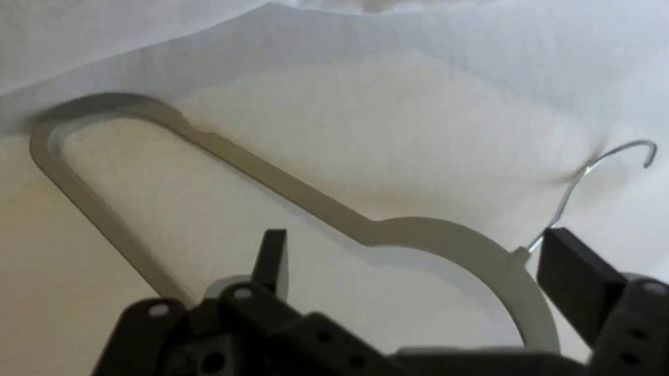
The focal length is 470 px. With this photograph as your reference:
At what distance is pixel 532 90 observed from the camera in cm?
25.5

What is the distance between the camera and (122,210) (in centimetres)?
24.9

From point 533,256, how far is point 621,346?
198 millimetres

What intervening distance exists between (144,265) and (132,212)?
3.0 cm

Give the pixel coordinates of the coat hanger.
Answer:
(338,213)

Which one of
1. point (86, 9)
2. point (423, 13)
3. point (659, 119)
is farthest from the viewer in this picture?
point (659, 119)

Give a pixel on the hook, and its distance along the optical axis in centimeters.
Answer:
(586, 171), 27.0 centimeters

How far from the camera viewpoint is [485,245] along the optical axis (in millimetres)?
272

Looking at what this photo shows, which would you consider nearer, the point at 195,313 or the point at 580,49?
the point at 195,313

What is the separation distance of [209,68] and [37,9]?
7.6 cm

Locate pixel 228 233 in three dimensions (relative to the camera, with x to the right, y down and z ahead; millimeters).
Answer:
(-58, 25, 257)

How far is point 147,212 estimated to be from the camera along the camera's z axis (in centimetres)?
25.1

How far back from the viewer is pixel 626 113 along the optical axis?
26.7cm

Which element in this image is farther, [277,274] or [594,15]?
[594,15]

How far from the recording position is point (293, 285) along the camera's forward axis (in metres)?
0.267

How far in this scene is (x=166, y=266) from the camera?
25.7cm

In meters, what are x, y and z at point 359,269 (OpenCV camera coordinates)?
(0.014, 0.047, 0.269)

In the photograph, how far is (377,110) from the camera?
0.249m

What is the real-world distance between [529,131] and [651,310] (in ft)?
0.556
